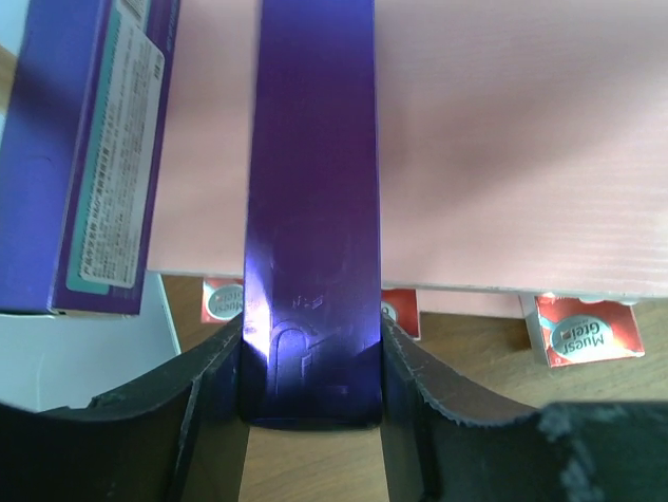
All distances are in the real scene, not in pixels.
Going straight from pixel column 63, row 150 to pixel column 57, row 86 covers 1.3 inches.
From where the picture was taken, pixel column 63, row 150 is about 6.3 inches away.
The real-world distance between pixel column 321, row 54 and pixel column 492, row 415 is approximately 4.8 inches.
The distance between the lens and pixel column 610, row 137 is 6.4 inches.
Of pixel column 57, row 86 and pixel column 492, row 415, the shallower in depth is pixel column 492, row 415.
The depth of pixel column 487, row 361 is 13.1 inches.
